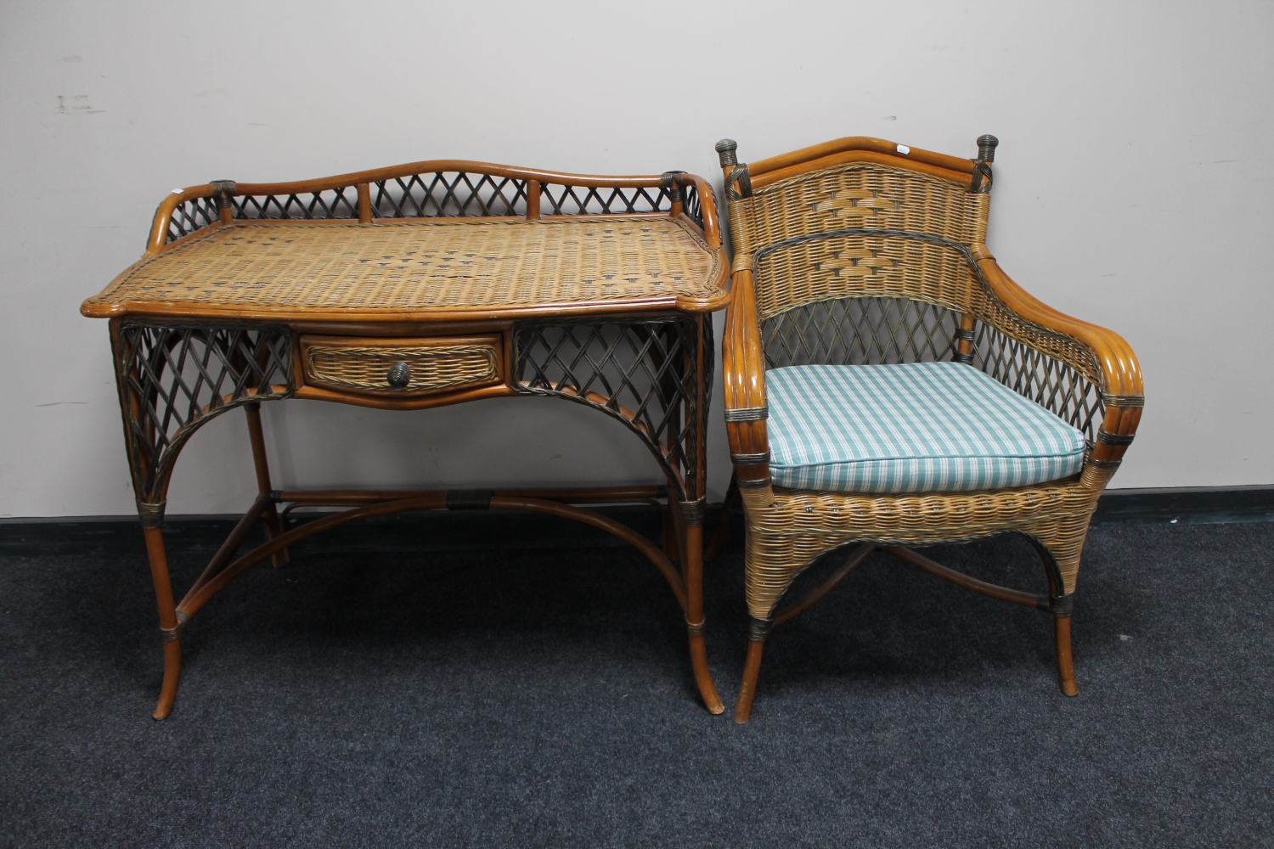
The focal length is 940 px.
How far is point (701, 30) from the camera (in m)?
1.598
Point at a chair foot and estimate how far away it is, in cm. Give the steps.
Position in the image: (748, 681)
Endpoints: (741, 724), (757, 639)
Apparent span = √((757 − 741)² + (724 − 639)²) = 86 px
Real span ≈ 13.4 cm
Distance from the camera = focal length × real span / apparent span = 940 × 13.4 / 86 = 146.5 cm
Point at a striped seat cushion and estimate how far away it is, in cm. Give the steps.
Position in the image: (911, 429)
Endpoints: (771, 419), (1085, 444)
Apparent span = √((1085 − 771)² + (444 − 419)²) = 315 px
Real span ≈ 46.0 cm
Distance from the camera = focal length × real span / apparent span = 940 × 46.0 / 315 = 137.3 cm
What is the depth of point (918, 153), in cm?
161.8
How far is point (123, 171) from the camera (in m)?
1.647
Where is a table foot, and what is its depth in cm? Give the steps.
Position in the image: (703, 671)
Endpoints: (692, 625), (715, 714)
Apparent span = √((715 − 692)² + (714 − 625)²) = 92 px
Real span ≈ 14.5 cm
Distance from the camera = focal length × real span / apparent span = 940 × 14.5 / 92 = 148.2 cm
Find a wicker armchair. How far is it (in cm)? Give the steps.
Position in the image: (901, 376)
Endpoints: (799, 152), (1064, 691)
Apparent span = √((1064 − 799)² + (691 − 152)²) = 601 px
Real span ≈ 96.3 cm
Distance from the camera = focal length × real span / apparent span = 940 × 96.3 / 601 = 150.6 cm
